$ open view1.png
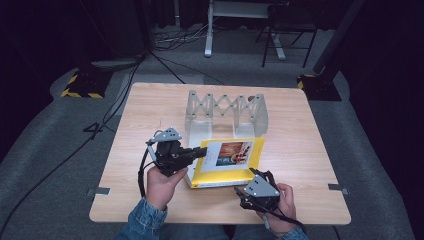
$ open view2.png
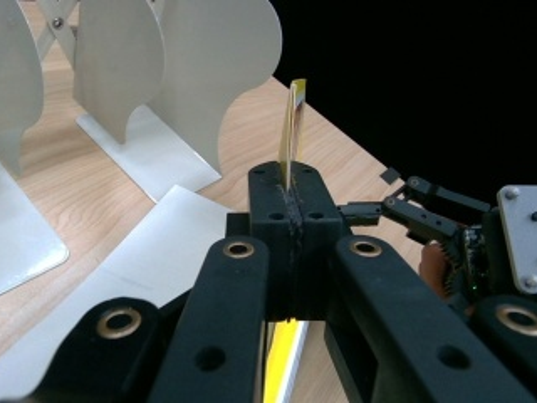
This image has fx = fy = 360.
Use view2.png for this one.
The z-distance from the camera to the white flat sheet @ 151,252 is 29.3cm.
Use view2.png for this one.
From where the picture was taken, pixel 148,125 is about 39.2cm away.
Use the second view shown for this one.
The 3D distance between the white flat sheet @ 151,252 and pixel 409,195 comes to 20.5cm.
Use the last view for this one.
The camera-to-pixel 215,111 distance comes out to 35.8cm.
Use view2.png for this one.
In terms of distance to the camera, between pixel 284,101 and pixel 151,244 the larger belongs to pixel 284,101.
